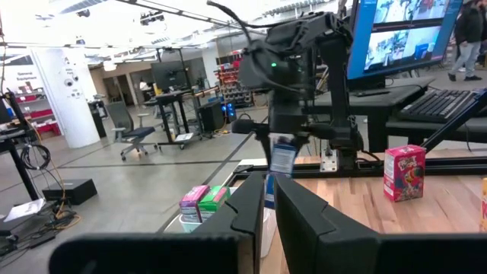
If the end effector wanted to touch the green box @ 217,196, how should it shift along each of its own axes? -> Left: 67 millimetres, down: 216 millimetres, forward: 319 millimetres
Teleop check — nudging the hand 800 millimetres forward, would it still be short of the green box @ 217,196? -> No
